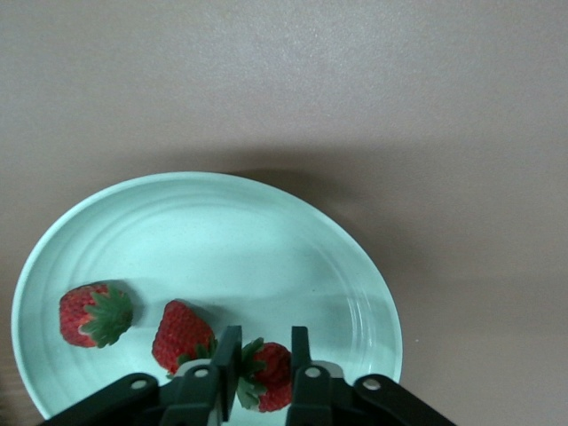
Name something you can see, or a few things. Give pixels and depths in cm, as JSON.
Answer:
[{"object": "mint-green plate", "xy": [222, 231], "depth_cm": 17.8}]

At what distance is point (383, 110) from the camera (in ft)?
0.533

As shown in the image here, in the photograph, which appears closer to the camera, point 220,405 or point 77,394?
point 220,405

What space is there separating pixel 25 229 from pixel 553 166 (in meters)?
0.276

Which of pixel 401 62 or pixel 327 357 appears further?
pixel 327 357

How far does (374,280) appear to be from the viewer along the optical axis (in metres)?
0.160

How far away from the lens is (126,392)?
0.341 ft

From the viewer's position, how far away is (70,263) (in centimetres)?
17.7

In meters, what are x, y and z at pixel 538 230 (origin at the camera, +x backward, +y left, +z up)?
(-0.177, -0.131, -0.007)

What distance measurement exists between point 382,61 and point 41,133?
16.9 centimetres

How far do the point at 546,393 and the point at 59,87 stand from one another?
1.042ft

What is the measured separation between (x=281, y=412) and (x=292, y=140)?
0.530 feet

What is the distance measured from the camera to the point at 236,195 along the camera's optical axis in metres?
0.164

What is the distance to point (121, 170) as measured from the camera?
0.573 ft

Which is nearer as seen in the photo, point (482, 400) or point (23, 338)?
point (23, 338)

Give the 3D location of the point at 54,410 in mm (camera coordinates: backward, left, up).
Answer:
(-190, 129, -108)

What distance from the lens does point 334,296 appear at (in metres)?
0.186

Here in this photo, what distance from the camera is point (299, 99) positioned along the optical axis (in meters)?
0.162
